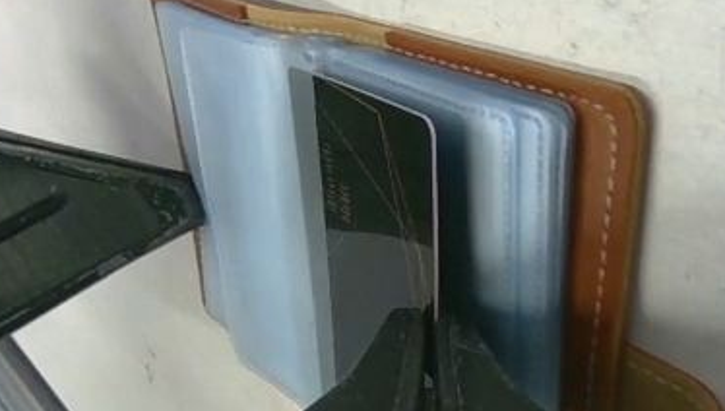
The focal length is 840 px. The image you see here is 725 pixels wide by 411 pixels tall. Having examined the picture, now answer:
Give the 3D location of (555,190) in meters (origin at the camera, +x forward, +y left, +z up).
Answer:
(0.124, -0.029, 0.002)

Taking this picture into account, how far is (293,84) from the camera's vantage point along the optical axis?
175mm

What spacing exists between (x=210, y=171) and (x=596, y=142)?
0.127m

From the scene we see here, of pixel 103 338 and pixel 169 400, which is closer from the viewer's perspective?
pixel 169 400

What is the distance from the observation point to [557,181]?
0.407 feet

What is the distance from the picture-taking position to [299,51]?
0.172m

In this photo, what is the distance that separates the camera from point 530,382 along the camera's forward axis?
0.453 feet

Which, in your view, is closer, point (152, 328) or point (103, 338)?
point (152, 328)

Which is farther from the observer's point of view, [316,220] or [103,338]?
[103,338]

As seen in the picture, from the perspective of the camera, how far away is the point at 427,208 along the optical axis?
14.3cm

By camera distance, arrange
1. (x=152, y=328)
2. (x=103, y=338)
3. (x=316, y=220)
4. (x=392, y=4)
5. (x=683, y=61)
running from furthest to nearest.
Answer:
1. (x=103, y=338)
2. (x=152, y=328)
3. (x=316, y=220)
4. (x=392, y=4)
5. (x=683, y=61)

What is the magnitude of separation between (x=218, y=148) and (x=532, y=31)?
0.105 meters

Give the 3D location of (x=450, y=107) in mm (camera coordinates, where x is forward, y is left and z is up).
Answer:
(135, -15, 16)

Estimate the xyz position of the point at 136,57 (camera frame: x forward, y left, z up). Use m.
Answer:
(0.270, 0.069, 0.046)

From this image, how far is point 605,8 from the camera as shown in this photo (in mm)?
119

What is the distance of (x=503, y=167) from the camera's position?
0.422ft

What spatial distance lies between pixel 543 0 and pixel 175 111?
0.145m

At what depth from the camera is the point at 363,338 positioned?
177 mm

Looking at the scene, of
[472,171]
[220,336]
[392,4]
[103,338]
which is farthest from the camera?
[103,338]

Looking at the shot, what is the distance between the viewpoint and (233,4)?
19.7 centimetres

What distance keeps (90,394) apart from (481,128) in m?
0.381

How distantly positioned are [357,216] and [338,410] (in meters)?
0.072
